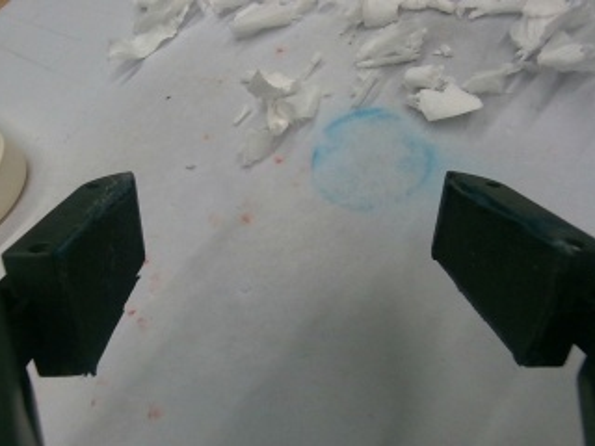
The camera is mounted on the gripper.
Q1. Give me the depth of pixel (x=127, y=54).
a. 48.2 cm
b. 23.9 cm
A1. b. 23.9 cm

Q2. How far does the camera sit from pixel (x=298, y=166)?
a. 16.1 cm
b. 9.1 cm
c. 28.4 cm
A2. a. 16.1 cm

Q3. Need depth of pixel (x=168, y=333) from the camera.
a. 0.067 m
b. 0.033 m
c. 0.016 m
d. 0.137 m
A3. d. 0.137 m

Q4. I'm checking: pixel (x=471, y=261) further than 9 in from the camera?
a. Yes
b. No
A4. b. No

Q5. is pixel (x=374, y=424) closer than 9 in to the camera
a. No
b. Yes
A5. b. Yes

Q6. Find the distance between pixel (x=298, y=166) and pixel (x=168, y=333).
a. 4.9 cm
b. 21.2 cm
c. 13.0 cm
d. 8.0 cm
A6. d. 8.0 cm

